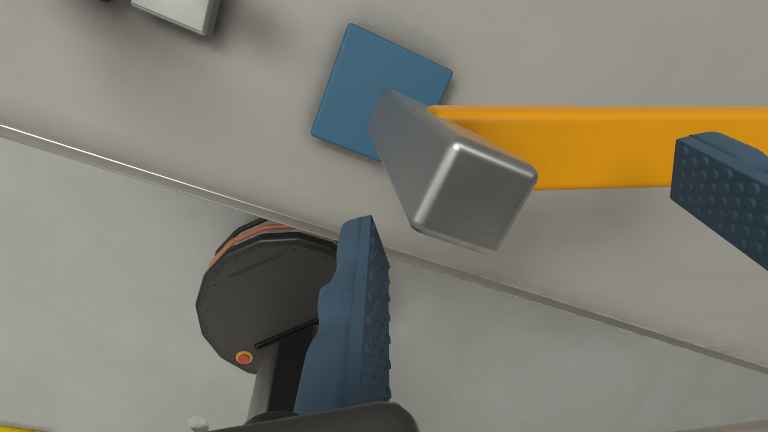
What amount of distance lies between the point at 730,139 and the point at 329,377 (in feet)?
0.413

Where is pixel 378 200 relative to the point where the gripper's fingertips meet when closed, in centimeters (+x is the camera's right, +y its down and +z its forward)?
(-0.5, -2.2, 22.1)

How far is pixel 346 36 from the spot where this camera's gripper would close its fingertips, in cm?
20.5

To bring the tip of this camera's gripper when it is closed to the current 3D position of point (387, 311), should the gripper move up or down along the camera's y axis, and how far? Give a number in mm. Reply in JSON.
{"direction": "down", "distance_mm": 21}

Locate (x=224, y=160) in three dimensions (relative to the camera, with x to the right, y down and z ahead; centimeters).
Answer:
(-13.6, -4.7, 32.5)

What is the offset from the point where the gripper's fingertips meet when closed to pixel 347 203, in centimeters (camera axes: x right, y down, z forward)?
(-3.3, -2.0, 21.8)

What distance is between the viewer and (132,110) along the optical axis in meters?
0.301

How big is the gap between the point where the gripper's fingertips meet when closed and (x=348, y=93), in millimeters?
195

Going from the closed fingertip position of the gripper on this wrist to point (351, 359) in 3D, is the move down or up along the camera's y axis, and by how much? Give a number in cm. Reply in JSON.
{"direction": "down", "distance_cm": 2.2}

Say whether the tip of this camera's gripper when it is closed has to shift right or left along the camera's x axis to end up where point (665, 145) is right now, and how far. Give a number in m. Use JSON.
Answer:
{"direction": "right", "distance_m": 0.123}

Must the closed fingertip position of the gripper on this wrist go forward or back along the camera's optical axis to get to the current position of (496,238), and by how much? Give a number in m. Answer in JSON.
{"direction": "back", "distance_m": 0.025}

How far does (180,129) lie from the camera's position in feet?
1.019

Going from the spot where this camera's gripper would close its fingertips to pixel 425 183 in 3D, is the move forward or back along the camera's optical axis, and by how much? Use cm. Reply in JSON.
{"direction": "back", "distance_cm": 3.1}

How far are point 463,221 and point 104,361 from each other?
1689 millimetres

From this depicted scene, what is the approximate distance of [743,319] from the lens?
485mm

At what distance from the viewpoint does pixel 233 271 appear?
1012 millimetres

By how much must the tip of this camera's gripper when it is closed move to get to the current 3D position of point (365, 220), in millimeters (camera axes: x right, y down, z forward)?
(-6, -6, -8)

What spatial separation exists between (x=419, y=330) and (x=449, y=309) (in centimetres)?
14.4

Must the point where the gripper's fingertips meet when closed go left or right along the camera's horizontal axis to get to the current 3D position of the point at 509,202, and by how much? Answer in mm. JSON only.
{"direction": "right", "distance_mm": 36}

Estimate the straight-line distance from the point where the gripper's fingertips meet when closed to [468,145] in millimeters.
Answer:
50
